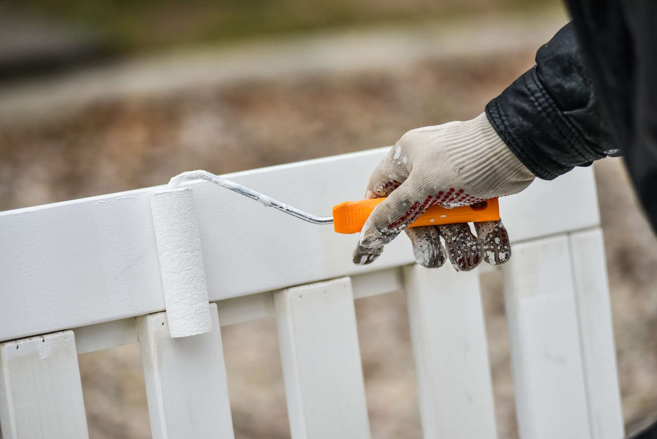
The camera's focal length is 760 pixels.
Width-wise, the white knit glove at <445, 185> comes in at 12 centimeters.
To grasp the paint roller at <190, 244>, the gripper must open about 10 centimeters.
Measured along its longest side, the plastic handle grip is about 13 centimeters.
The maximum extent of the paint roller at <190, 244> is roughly 24 centimeters.
